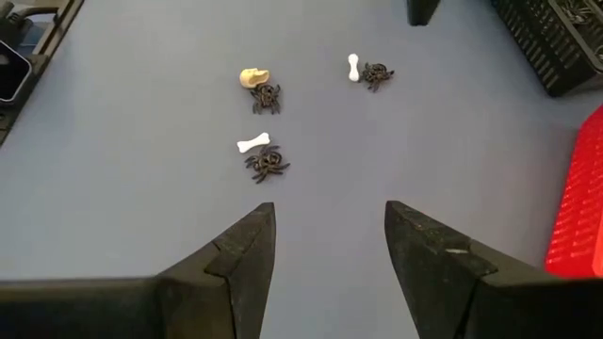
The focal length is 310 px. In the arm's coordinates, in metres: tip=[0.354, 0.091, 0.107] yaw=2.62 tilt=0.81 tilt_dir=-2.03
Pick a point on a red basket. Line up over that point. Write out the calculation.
Red basket: at (575, 255)
Spot straight below the gripper: (326, 265)
Gap right in the image ≈ 0.139 m
Gap up in the image ≈ 0.000 m
Image right, in the arm's axes = (cos(yaw), sin(yaw)) = (cos(2.62), sin(2.62)) = (-0.867, 0.498)
Image up, in the arm's axes = (-sin(yaw), cos(yaw)) = (-0.498, -0.867)
Move = gap right × image right + gap up × image up = 0.139 × (-0.867, 0.498) + 0.000 × (-0.498, -0.867) = (-0.121, 0.069) m
Goal = tip + move = (0.354, 0.091) + (-0.121, 0.069) = (0.233, 0.160) m
Length of the move = √((-0.121)² + 0.069²) = 0.139 m
Lined up before moving (within 0.02 m)? 0.139 ≥ 0.02, so no
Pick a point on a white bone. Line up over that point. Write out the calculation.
White bone: at (262, 140)
Spot straight below the gripper: (326, 265)
Gap right in the image ≈ -0.047 m
Gap up in the image ≈ 0.094 m
Image right, in the arm's axes = (cos(yaw), sin(yaw)) = (cos(2.62), sin(2.62)) = (-0.867, 0.498)
Image up, in the arm's axes = (-sin(yaw), cos(yaw)) = (-0.498, -0.867)
Move = gap right × image right + gap up × image up = -0.047 × (-0.867, 0.498) + 0.094 × (-0.498, -0.867) = (-0.006, -0.105) m
Goal = tip + move = (0.354, 0.091) + (-0.006, -0.105) = (0.348, -0.014) m
Length of the move = √((-0.006)² + (-0.105)²) = 0.105 m
Lined up before moving (within 0.02 m)? 0.105 ≥ 0.02, so no
